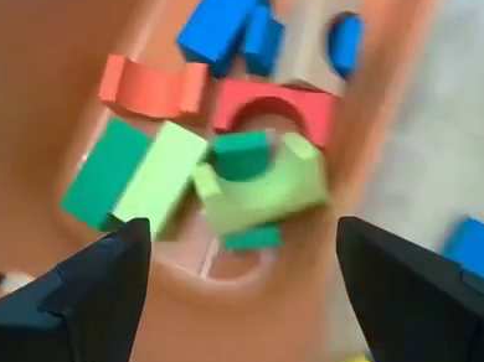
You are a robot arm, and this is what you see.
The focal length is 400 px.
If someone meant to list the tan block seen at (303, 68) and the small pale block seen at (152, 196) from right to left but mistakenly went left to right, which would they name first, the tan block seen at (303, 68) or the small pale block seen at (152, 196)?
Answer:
The small pale block.
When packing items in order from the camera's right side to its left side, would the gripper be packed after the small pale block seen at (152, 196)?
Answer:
No.
